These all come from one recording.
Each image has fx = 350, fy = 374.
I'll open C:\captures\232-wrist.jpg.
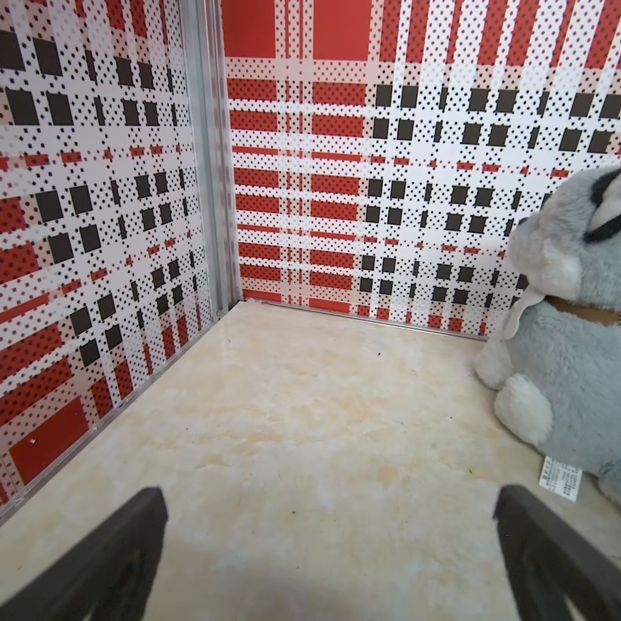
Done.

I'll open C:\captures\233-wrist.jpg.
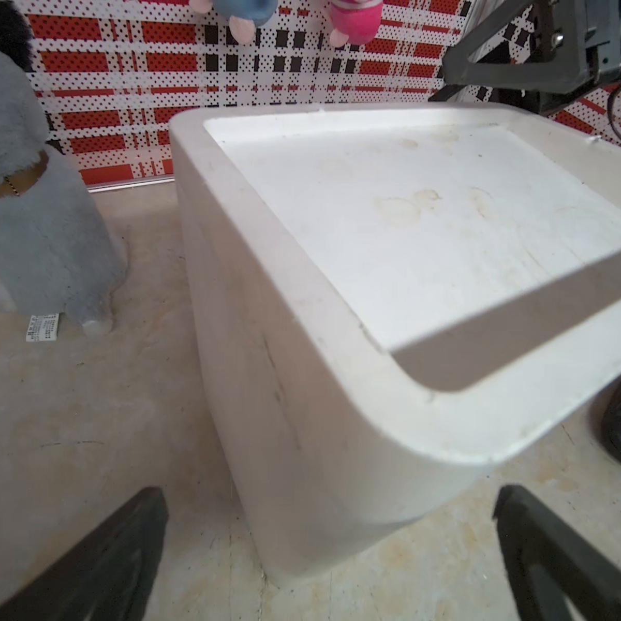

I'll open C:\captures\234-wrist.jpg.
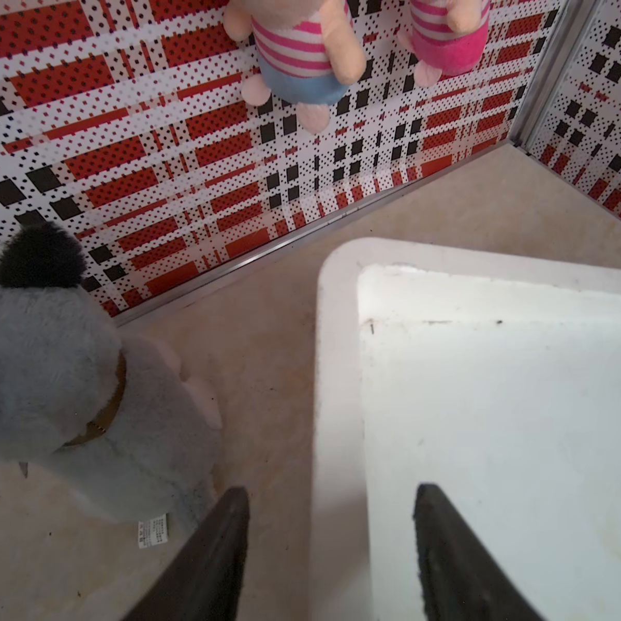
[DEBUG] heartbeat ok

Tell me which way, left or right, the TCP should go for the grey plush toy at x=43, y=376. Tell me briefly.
Left!
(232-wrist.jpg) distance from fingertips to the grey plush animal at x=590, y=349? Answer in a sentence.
It measures 0.271 metres.
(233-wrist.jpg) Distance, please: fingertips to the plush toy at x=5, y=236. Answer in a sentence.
That's about 0.366 metres.
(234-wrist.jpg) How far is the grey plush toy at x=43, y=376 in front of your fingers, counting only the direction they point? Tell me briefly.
Estimated 0.100 metres.
